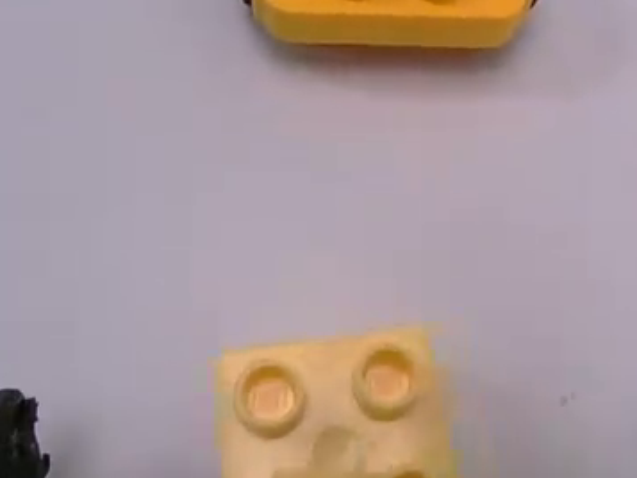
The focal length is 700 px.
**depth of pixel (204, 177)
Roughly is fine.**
roughly 14 centimeters

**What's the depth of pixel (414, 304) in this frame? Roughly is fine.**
roughly 13 centimeters

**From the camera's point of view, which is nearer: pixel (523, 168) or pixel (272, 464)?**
pixel (272, 464)

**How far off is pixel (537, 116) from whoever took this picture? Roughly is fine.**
roughly 14 centimeters

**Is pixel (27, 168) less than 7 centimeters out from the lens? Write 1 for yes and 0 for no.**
0

